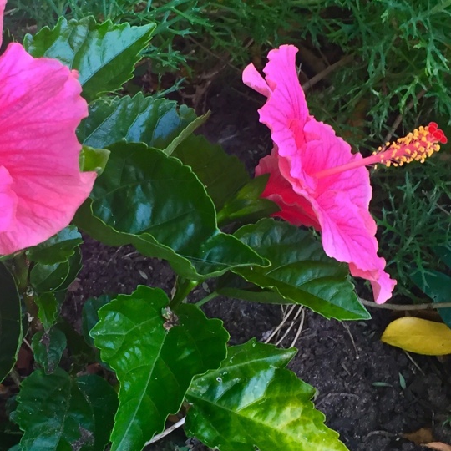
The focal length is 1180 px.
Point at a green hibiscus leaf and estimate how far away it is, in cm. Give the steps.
Location: (161, 214)
Endpoints: (100, 177), (265, 264)
Size in pixels = √((265 − 100)² + (264 − 177)²) = 187 px
True size ≈ 6.8 cm
Depth = focal length × true size ÷ size in pixels = 1180 × 6.8 ÷ 187 = 42.9 cm
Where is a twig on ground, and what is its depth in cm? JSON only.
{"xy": [439, 305], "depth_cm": 61.3}
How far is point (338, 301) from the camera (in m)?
0.446
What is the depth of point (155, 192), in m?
0.434
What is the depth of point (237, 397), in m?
0.475
